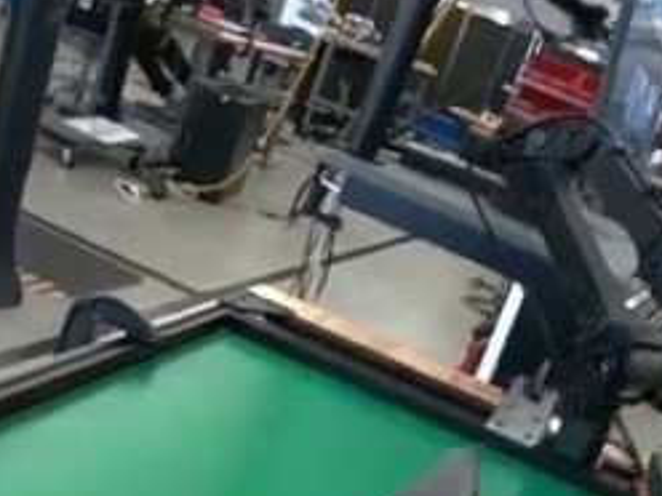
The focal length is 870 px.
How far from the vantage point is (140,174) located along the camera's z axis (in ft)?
15.750

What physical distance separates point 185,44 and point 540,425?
477.1 cm

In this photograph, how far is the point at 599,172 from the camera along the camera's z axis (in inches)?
31.28

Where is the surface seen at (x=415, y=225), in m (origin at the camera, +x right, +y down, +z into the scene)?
(0.119, -0.031, 1.203)

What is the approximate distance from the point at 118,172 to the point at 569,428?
13.958ft

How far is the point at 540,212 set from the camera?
84.4 cm

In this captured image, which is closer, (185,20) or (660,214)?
(660,214)

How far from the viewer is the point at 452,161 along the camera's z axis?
1.371m

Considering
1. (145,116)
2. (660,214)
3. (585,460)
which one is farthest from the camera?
(145,116)

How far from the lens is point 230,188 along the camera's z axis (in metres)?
5.066

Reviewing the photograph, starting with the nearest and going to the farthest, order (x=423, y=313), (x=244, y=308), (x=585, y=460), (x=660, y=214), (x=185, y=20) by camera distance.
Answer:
(x=660, y=214) → (x=585, y=460) → (x=244, y=308) → (x=423, y=313) → (x=185, y=20)

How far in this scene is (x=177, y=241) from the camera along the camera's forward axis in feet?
13.127

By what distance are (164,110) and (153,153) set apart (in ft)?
2.252

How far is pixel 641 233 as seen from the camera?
2.455ft

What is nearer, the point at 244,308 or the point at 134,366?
the point at 134,366

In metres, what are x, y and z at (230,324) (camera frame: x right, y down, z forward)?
(-0.096, 0.078, 0.895)

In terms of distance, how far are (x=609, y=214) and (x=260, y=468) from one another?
1.287ft

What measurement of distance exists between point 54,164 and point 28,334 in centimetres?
188.0

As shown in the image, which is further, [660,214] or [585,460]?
[585,460]

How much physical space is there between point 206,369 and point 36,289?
8.195 ft

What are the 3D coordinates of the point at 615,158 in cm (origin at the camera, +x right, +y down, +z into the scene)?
(26.6, -8.5, 78.9)

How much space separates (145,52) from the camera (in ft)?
17.159

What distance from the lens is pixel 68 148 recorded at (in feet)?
15.546
